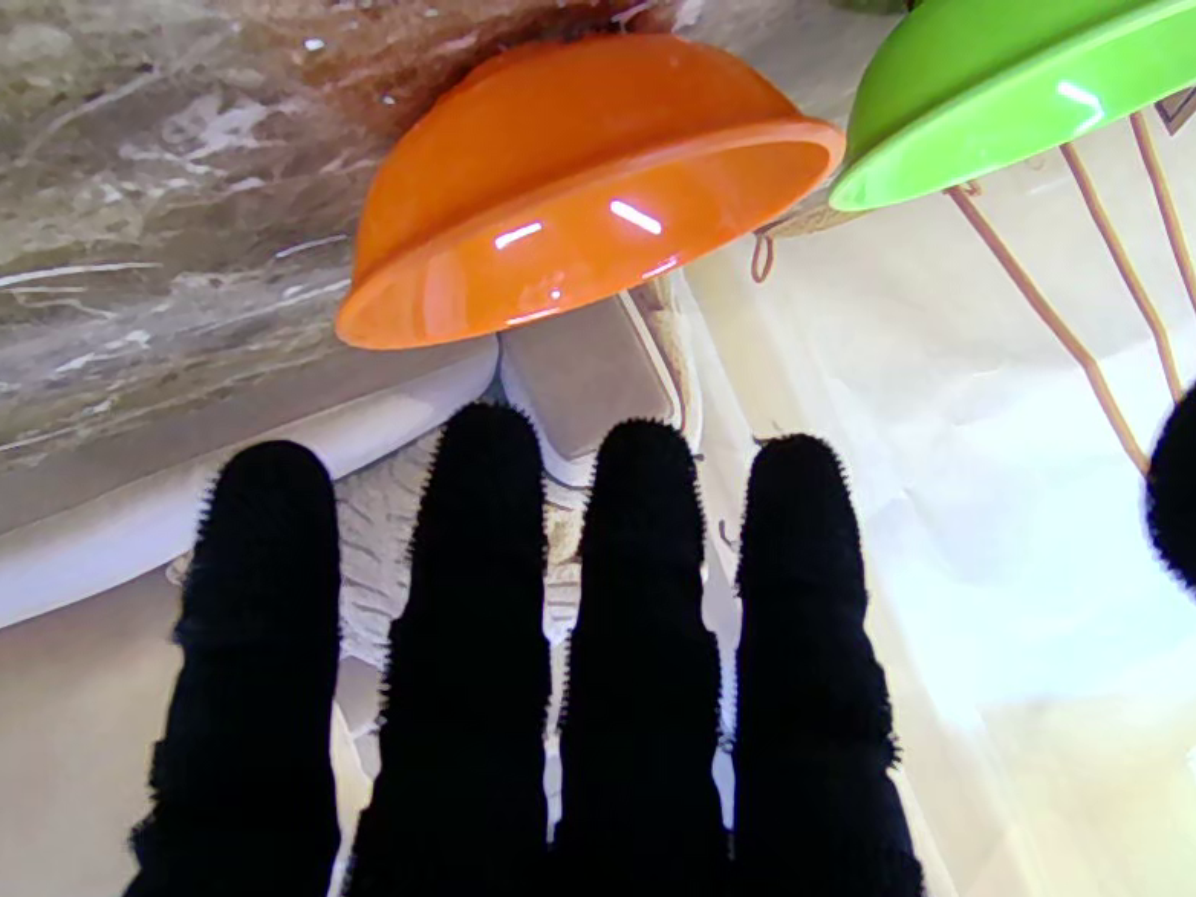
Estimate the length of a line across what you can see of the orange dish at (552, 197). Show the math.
Physical size ~ 10.6 cm
Edges: (353, 256), (775, 87)
Apparent size = sqrt((775 - 353)**2 + (256 - 87)**2) = 455 px
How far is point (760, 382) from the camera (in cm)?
57.7
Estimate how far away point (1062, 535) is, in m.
0.61
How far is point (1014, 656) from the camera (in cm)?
58.5
